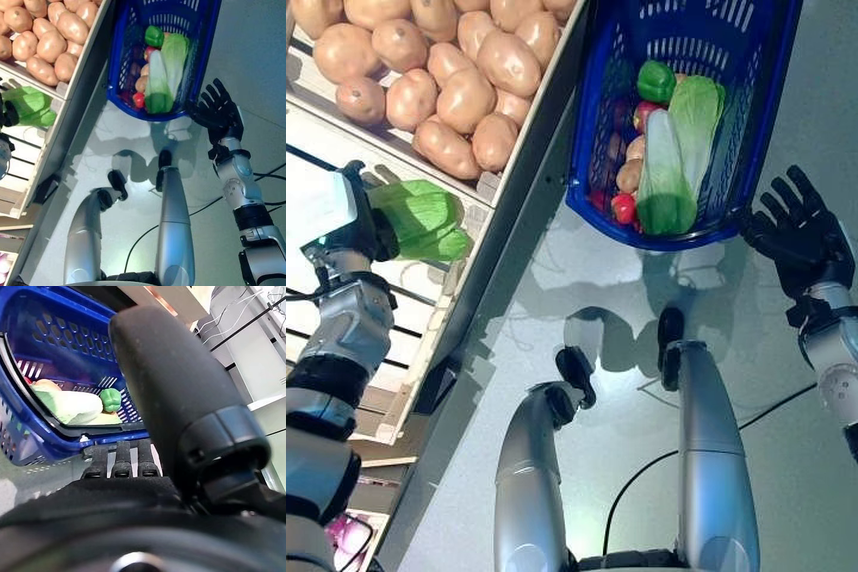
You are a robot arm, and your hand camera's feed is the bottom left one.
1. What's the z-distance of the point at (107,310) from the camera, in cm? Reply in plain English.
Measured from the camera, the point at (107,310) is 40.3 centimetres away.
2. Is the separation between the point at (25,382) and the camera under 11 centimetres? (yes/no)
No
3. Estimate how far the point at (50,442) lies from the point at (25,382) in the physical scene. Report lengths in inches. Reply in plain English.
Going straight from the point at (25,382) to the point at (50,442) covers 3.0 inches.
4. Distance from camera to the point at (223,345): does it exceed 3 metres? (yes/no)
No
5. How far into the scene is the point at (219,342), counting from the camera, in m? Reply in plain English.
From where the picture was taken, the point at (219,342) is about 2.011 metres away.
